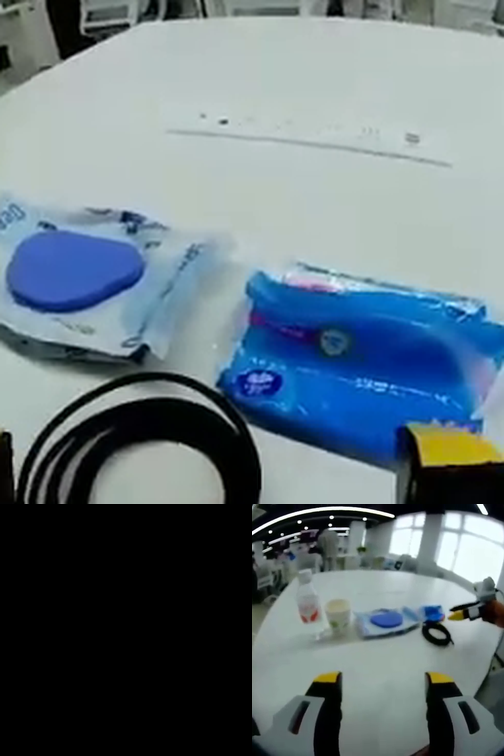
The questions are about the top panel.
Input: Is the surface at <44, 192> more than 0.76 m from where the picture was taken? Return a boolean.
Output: false
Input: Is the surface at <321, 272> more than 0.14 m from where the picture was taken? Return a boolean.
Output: true
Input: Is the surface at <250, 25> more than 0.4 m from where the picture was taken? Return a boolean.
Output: true
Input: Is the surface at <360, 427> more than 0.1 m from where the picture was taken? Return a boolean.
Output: true
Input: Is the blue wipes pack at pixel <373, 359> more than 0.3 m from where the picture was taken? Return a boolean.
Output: false
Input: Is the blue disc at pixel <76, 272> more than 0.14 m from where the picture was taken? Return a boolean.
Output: true
